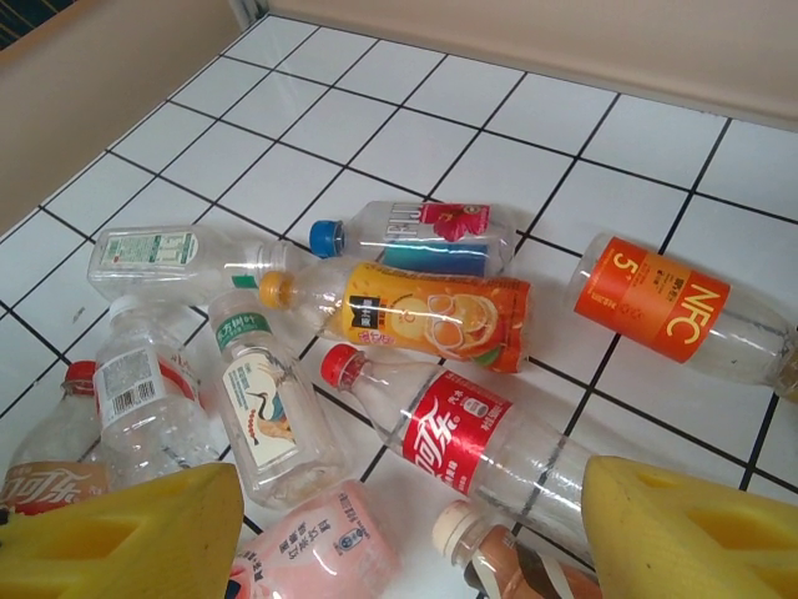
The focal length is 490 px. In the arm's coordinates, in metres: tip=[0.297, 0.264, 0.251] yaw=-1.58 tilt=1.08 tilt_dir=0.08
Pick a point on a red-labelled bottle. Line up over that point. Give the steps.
Red-labelled bottle: pixel (460, 443)
Going straight down, the gripper lands at: (475, 588)
Gap right in the image ≈ 0.000 m
Gap up in the image ≈ 0.068 m
Image right, in the arm's axes = (cos(yaw), sin(yaw)) = (cos(-1.58), sin(-1.58)) = (-0.009, -1.000)
Image up, in the arm's axes = (-sin(yaw), cos(yaw)) = (1.000, -0.009)
Move = gap right * image right + gap up * image up = 0.000 * (-0.009, -1.000) + 0.068 * (1.000, -0.009) = (0.068, -0.001) m
Goal = tip + move = (0.297, 0.264) + (0.068, -0.001) = (0.365, 0.263) m
Length of the move = sqrt(0.068^2 + (-0.001)^2) = 0.068 m
Lined up before the move (within 0.02 m)? 0.068 >= 0.02, so no
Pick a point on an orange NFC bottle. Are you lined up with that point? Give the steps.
Orange NFC bottle: pixel (675, 306)
Going straight down, the gripper lands at: (475, 588)
Gap right in the image ≈ 0.137 m
Gap up in the image ≈ 0.143 m
Image right, in the arm's axes = (cos(yaw), sin(yaw)) = (cos(-1.58), sin(-1.58)) = (-0.009, -1.000)
Image up, in the arm's axes = (-sin(yaw), cos(yaw)) = (1.000, -0.009)
Move = gap right * image right + gap up * image up = 0.137 * (-0.009, -1.000) + 0.143 * (1.000, -0.009) = (0.142, -0.138) m
Goal = tip + move = (0.297, 0.264) + (0.142, -0.138) = (0.439, 0.126) m
Length of the move = sqrt(0.142^2 + (-0.138)^2) = 0.198 m
Lined up (within 0.02 m)? 0.198 >= 0.02, so no
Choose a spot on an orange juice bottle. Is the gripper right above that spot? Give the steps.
Orange juice bottle: pixel (429, 312)
Going straight down, the gripper lands at: (475, 588)
Gap right in the image ≈ -0.013 m
Gap up in the image ≈ 0.157 m
Image right, in the arm's axes = (cos(yaw), sin(yaw)) = (cos(-1.58), sin(-1.58)) = (-0.009, -1.000)
Image up, in the arm's axes = (-sin(yaw), cos(yaw)) = (1.000, -0.009)
Move = gap right * image right + gap up * image up = -0.013 * (-0.009, -1.000) + 0.157 * (1.000, -0.009) = (0.157, 0.012) m
Goal = tip + move = (0.297, 0.264) + (0.157, 0.012) = (0.454, 0.276) m
Length of the move = sqrt(0.157^2 + 0.012^2) = 0.157 m
Lined up (within 0.02 m)? 0.157 >= 0.02, so no
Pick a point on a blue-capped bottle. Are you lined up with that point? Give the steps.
Blue-capped bottle: pixel (412, 230)
Going straight down, the gripper lands at: (475, 588)
Gap right in the image ≈ -0.023 m
Gap up in the image ≈ 0.233 m
Image right, in the arm's axes = (cos(yaw), sin(yaw)) = (cos(-1.58), sin(-1.58)) = (-0.009, -1.000)
Image up, in the arm's axes = (-sin(yaw), cos(yaw)) = (1.000, -0.009)
Move = gap right * image right + gap up * image up = -0.023 * (-0.009, -1.000) + 0.233 * (1.000, -0.009) = (0.233, 0.021) m
Goal = tip + move = (0.297, 0.264) + (0.233, 0.021) = (0.530, 0.285) m
Length of the move = sqrt(0.233^2 + 0.021^2) = 0.234 m
Lined up (within 0.02 m)? 0.234 >= 0.02, so no
